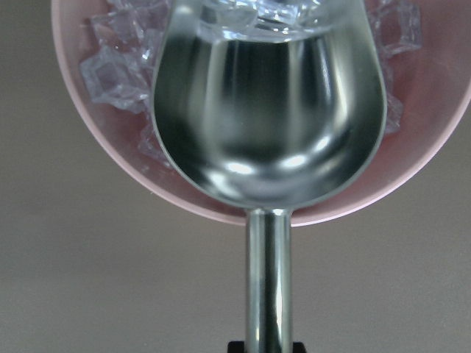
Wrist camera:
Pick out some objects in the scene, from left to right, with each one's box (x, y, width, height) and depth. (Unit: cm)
pink bowl: [52, 0, 419, 226], 19.6 cm
clear ice cube: [138, 117, 33, 52], 18.9 cm
clear ice cube: [380, 58, 14, 35], 21.0 cm
clear ice cube: [385, 93, 19, 42], 20.2 cm

